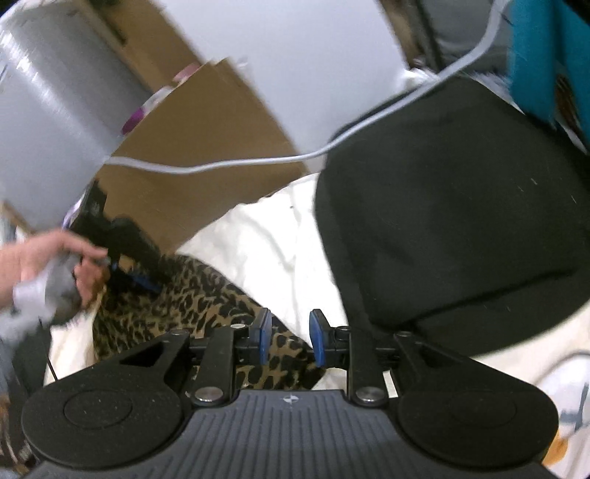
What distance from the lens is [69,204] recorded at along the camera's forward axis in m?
0.519

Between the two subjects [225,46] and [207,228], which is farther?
[207,228]

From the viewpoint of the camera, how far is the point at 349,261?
8.87 inches

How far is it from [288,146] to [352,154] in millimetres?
124

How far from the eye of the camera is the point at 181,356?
0.241 ft

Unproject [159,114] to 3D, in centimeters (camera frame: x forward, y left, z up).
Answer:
(31.5, 18.5, 18.7)

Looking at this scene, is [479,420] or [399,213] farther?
[399,213]

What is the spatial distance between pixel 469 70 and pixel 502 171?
35.7 centimetres

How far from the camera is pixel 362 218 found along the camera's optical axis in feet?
0.749

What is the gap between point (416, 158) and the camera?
0.220 metres

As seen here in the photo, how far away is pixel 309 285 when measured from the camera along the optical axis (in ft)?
0.774

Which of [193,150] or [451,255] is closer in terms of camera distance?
[451,255]

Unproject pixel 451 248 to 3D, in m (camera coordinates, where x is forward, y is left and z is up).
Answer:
(0.162, -0.106, 0.000)

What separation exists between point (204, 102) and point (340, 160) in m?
0.193

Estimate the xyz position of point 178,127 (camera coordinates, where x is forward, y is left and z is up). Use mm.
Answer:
(334, 160, 169)

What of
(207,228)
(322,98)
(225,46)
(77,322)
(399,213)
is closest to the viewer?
(399,213)

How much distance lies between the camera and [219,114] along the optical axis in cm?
32.5

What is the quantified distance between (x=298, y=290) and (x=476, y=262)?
14.8 centimetres

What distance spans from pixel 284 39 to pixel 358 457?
1.265 feet

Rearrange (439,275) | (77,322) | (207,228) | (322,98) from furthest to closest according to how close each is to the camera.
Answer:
(77,322) > (207,228) > (322,98) > (439,275)

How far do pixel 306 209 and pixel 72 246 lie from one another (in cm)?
27.6

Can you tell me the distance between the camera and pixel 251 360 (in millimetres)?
90

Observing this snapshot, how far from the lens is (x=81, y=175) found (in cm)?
47.7
